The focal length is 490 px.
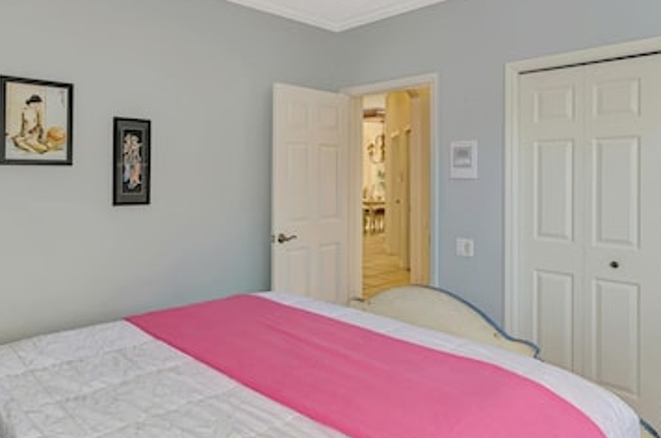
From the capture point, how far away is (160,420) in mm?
1292

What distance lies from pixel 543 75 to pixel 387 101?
4327 mm

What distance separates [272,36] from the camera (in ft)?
11.5

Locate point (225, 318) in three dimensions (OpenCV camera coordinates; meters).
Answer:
(-0.46, 0.42, 2.13)

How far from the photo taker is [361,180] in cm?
406

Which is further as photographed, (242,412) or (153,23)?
(153,23)

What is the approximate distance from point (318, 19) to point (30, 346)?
3007 millimetres

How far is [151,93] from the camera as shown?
9.49 feet

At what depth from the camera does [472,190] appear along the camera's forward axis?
324 cm

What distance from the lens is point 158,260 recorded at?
300cm

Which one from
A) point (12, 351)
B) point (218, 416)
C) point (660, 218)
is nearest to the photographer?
point (218, 416)

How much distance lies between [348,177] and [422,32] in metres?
1.21

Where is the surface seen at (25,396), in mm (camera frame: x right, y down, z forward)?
(-868, 498, 1374)

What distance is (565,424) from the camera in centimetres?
136

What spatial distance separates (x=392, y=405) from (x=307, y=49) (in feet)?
9.97

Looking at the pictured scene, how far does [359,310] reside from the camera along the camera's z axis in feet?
7.61

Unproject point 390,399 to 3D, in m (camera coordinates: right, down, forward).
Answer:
(0.16, 0.49, 1.39)

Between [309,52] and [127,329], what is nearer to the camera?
[127,329]

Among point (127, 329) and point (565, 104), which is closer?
point (127, 329)

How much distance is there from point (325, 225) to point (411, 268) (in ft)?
8.44

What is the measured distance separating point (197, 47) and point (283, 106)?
690 millimetres

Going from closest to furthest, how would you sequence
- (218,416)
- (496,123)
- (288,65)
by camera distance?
(218,416) → (496,123) → (288,65)

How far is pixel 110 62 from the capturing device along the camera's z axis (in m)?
2.70
